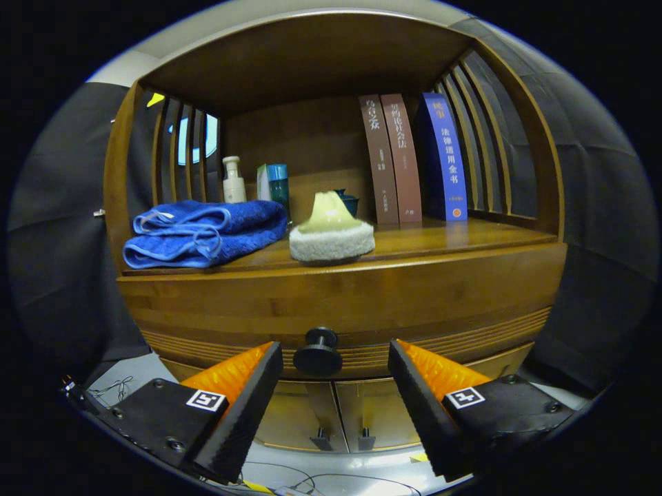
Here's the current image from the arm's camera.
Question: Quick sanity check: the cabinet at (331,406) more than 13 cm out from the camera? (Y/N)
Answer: Y

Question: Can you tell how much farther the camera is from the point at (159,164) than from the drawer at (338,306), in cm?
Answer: roughly 9.5 cm

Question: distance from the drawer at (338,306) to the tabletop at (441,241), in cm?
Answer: roughly 11.2 cm

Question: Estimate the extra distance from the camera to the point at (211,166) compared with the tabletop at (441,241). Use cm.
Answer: roughly 27.1 cm

